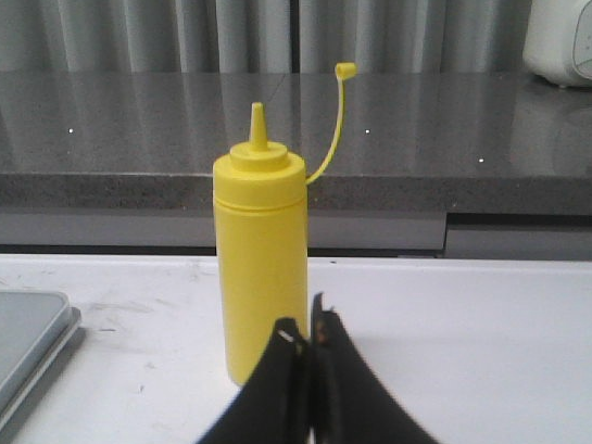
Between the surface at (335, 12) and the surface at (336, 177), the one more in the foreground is the surface at (336, 177).
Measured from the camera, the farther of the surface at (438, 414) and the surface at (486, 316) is the surface at (486, 316).
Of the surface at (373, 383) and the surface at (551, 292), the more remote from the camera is the surface at (551, 292).
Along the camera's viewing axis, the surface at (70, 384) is 40.0 cm out.
